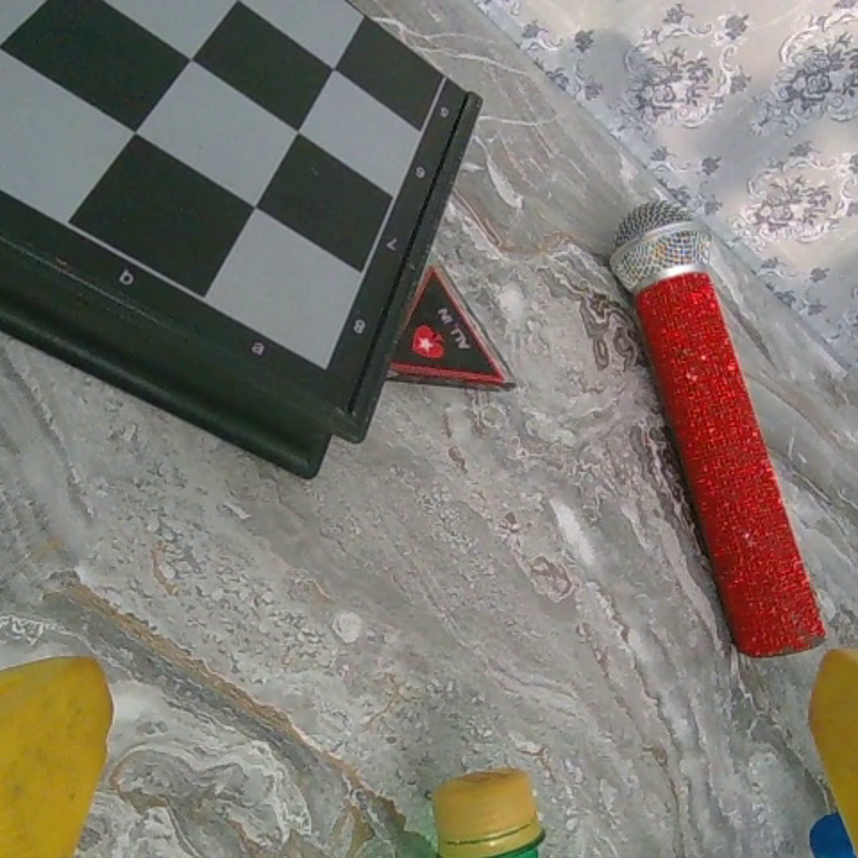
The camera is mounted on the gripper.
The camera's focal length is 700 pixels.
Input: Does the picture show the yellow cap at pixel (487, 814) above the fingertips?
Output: No.
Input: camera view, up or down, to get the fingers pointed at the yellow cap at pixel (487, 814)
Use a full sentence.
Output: In the camera picture, the vertical way to aim at the yellow cap at pixel (487, 814) is down.
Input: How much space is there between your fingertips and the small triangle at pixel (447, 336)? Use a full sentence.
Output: The gap from the gripper tips to the small triangle at pixel (447, 336) is around 21.5 centimeters.
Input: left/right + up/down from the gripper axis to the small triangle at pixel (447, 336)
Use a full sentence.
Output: The in-plane displacement from the gripper axis to the small triangle at pixel (447, 336) amounts to 0.3 centimeters to the left and 2.0 centimeters down.
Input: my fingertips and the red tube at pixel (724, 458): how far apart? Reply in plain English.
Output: Straight-line range from the fingertips to the red tube at pixel (724, 458): 27.4 centimeters.
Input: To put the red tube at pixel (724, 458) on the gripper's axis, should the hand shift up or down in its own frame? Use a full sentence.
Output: In the gripper frame, the vertical direction toward the red tube at pixel (724, 458) is down.
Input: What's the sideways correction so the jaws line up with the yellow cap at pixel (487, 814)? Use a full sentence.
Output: With respect to the gripper tips, the lateral displacement of the yellow cap at pixel (487, 814) is 0.9 centimeters to the right.
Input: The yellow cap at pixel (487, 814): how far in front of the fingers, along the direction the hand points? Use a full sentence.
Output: The yellow cap at pixel (487, 814) lies ahead of the gripper tips, along the gripper axis, by 6.2 centimeters.
